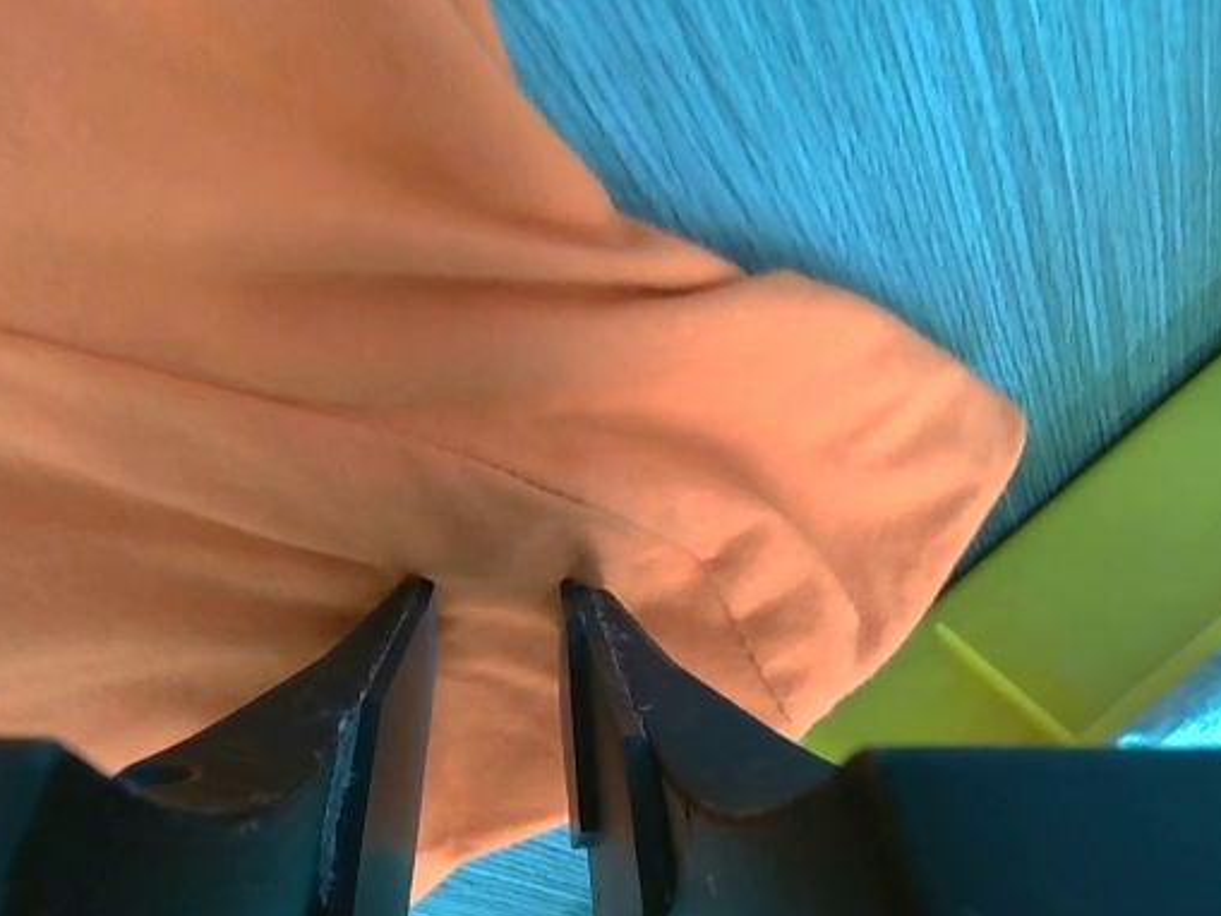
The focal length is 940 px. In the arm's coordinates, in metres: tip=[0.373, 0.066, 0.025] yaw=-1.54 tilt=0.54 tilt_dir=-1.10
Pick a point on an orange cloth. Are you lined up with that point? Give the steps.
Orange cloth: at (190, 303)
Where the gripper would land: (490, 603)
Error right in the image ≈ -0.034 m
Error up in the image ≈ 0.056 m
Image right, in the arm's axes = (cos(yaw), sin(yaw)) = (cos(-1.54), sin(-1.54)) = (0.031, -1.000)
Image up, in the arm's axes = (-sin(yaw), cos(yaw)) = (1.000, 0.031)
Move = error right · image right + error up · image up = -0.034 · (0.031, -1.000) + 0.056 · (1.000, 0.031) = (0.055, 0.036) m
New position = tip + move = (0.373, 0.066) + (0.055, 0.036) = (0.428, 0.102) m
Distance to move = √(0.055² + 0.036²) = 0.066 m
Lined up (within 0.02 m)? 0.066 ≥ 0.02, so no
